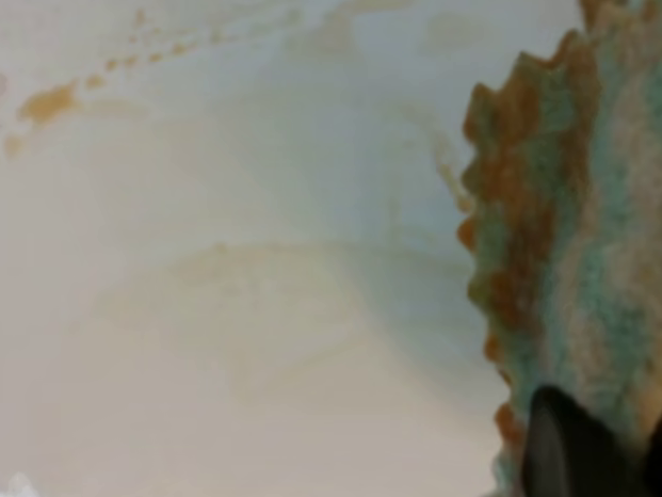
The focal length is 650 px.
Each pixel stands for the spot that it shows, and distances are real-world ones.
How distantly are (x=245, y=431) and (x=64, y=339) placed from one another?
0.225ft

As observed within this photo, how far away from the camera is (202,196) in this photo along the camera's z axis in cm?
20.1

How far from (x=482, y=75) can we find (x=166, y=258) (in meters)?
0.11

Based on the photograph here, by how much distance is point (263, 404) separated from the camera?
0.18m

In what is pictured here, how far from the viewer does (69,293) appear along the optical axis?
208 mm

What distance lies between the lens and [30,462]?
0.20 m

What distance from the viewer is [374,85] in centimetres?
19.0

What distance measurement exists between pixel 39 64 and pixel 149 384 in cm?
11.9

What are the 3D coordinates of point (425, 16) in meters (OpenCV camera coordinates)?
(0.027, -0.066, 0.189)

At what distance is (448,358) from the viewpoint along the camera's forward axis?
17.1cm

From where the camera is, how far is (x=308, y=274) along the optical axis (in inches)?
7.33

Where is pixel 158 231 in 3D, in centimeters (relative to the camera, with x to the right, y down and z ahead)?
(-5.4, -0.5, 20.3)

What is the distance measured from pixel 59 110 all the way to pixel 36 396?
9.5 centimetres

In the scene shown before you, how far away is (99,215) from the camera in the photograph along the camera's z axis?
210 millimetres

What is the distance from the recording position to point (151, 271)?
201 millimetres

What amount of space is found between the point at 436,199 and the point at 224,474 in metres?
0.10

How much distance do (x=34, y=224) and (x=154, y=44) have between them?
0.07 metres

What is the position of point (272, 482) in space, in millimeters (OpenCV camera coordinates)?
(-16, 65, 179)
